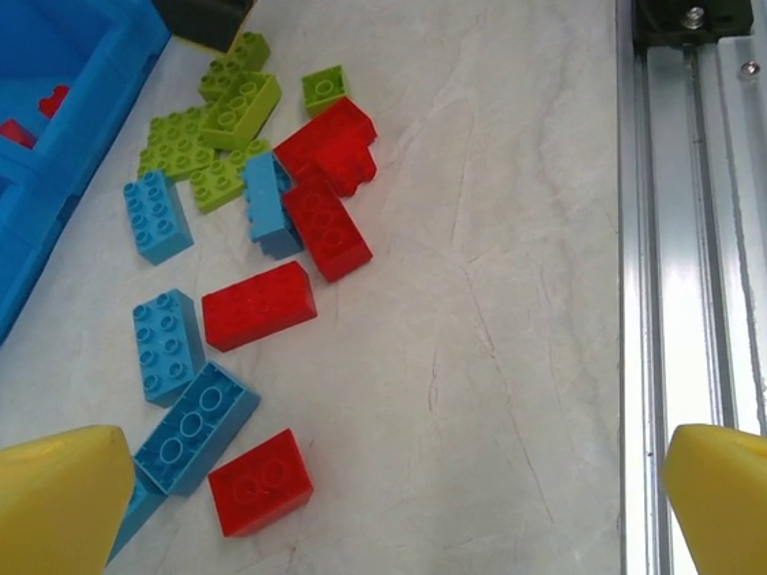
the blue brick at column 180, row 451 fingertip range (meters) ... 0.228
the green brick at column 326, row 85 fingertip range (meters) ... 0.334
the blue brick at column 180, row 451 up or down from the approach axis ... down
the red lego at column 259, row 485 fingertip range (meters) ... 0.196
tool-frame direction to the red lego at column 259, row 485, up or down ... down
